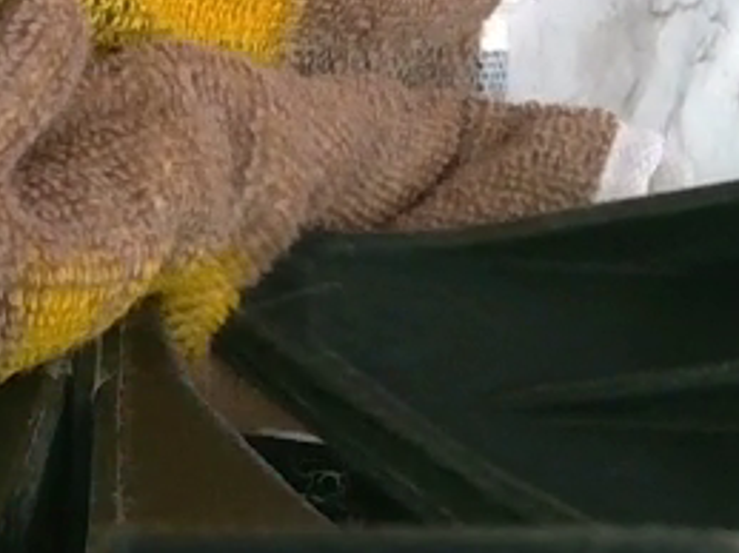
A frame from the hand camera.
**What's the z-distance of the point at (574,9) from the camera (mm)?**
Close to 277 millimetres.

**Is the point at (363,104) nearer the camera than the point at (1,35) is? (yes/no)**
No.

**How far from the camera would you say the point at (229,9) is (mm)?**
I'd say 148 millimetres.

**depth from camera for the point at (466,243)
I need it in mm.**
Looks like 147 millimetres.

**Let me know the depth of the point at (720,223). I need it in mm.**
I'd say 146 millimetres.

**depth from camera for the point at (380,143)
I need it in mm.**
149 millimetres or so.

